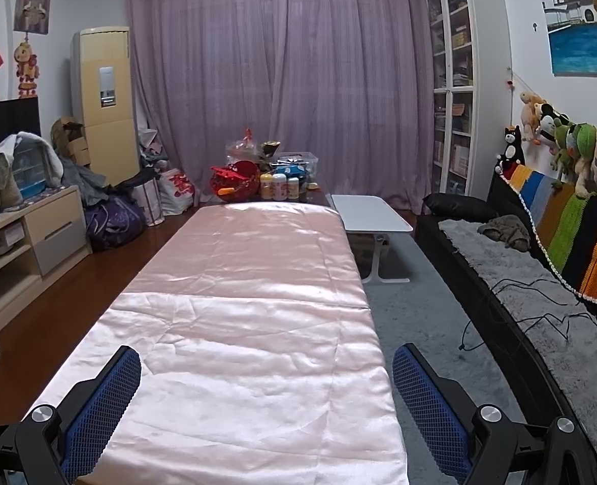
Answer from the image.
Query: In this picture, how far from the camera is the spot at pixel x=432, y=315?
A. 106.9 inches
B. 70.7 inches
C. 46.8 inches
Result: C.
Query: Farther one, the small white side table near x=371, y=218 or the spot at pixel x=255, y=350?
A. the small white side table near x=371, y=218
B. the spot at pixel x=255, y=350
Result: A.
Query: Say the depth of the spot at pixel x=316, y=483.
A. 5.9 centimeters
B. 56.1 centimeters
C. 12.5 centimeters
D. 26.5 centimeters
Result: D.
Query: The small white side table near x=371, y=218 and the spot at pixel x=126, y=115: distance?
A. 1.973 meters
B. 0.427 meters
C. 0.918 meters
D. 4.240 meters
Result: A.
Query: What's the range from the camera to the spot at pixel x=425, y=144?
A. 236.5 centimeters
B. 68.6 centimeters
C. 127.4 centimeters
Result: A.
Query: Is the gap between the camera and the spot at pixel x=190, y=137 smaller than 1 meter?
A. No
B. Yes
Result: A.
